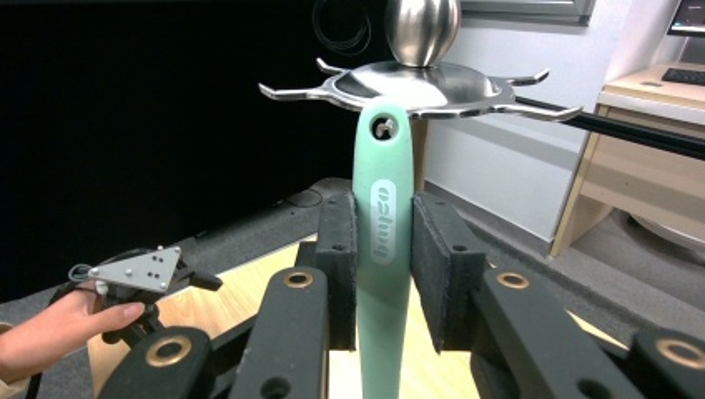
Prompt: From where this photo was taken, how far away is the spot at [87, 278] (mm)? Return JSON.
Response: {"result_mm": 354}

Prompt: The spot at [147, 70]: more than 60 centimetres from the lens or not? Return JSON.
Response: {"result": true}

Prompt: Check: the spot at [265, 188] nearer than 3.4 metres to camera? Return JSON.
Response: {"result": true}

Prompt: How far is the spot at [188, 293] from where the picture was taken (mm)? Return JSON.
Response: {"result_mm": 585}

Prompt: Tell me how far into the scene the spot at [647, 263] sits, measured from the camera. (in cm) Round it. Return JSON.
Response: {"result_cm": 157}

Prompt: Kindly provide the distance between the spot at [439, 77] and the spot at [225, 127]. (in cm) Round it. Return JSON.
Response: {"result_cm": 143}

